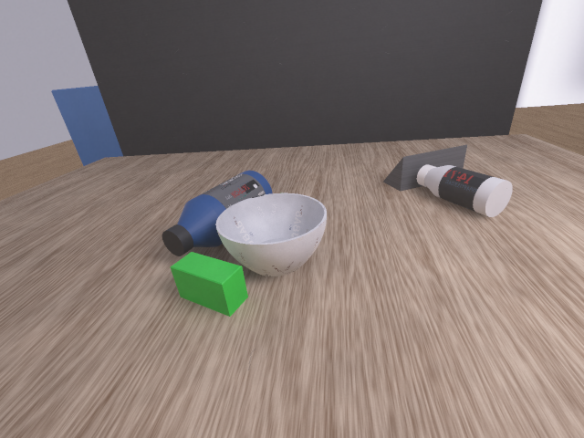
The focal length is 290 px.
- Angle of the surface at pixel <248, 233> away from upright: 31°
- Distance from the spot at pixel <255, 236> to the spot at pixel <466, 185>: 255 mm
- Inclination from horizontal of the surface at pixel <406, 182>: 90°
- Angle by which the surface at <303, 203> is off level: 82°
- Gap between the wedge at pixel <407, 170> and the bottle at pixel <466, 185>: 7 mm
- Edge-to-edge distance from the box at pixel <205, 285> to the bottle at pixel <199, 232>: 23 mm
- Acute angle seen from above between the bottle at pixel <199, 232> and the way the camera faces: 31°
